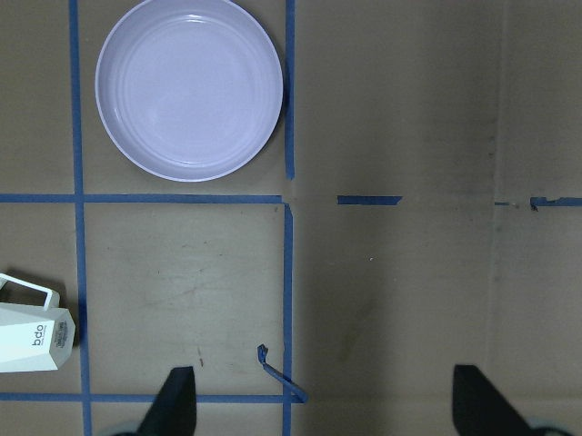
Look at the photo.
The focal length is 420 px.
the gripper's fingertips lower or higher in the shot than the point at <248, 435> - higher
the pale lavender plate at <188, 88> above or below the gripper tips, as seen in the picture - above
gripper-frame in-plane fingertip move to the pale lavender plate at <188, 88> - left: 129 millimeters, up: 170 millimeters
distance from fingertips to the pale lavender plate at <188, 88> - 390 millimeters
